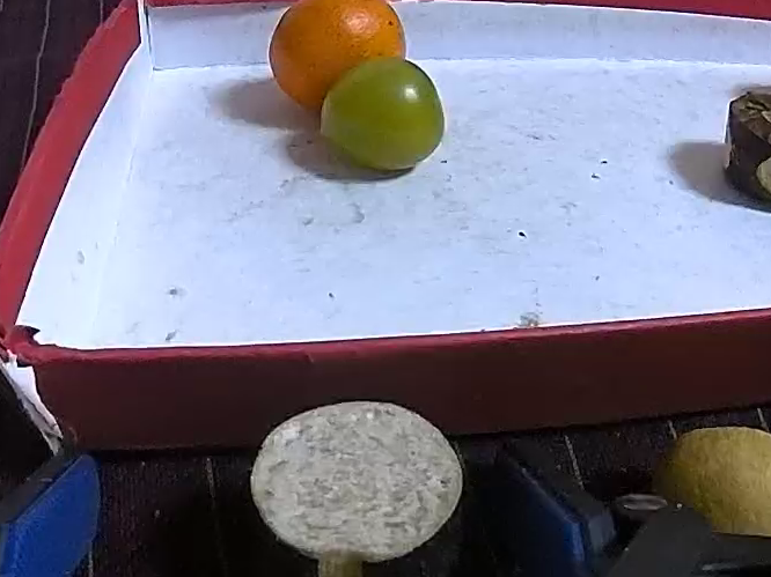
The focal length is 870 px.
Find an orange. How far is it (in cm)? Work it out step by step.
Position in the image: (333, 28)
Edges: (273, 76), (388, 3)
Span in the image = sqrt((388 - 273)**2 + (76 - 3)**2) = 136 px
True span ~ 4.2 cm
Depth = focal length * true span / span in the image = 870 * 4.2 / 136 = 26.9 cm
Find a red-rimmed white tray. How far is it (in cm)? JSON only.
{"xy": [191, 273], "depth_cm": 21.4}
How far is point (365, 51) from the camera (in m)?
0.253
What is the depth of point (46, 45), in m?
0.343
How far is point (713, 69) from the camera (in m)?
0.308
